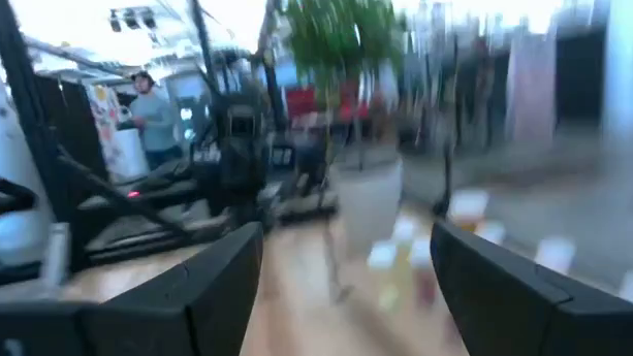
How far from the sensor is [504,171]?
12.653ft

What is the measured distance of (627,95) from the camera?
13.421ft

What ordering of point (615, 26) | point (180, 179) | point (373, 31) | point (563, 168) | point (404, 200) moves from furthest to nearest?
point (615, 26) → point (563, 168) → point (180, 179) → point (404, 200) → point (373, 31)

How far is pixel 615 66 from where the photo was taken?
13.263 ft

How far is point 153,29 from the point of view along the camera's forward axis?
4.177m

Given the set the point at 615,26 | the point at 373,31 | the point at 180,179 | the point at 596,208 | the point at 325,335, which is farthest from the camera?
the point at 615,26

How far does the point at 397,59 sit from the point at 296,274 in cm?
41.0

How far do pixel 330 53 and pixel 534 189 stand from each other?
337.9 cm

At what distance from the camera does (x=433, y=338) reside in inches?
11.84

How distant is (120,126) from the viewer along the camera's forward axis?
4.634 feet

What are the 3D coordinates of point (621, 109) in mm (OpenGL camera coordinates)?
(3794, 849, -4145)

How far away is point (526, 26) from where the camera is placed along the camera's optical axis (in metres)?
3.953

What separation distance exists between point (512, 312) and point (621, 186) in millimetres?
3933

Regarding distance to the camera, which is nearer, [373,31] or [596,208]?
[373,31]

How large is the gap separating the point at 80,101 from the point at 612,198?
487.6 centimetres

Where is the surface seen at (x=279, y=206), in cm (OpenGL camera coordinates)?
(-9.3, -7.2, -83.9)

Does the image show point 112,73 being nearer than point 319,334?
No

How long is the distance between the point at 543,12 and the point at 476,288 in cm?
506.9

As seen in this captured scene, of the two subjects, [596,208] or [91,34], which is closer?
[596,208]

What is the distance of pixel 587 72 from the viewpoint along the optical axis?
4115mm

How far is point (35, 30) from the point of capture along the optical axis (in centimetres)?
378.3

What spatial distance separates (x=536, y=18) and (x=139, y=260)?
485.2 centimetres

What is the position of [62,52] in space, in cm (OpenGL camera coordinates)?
(-303.3, 150.4, -395.6)
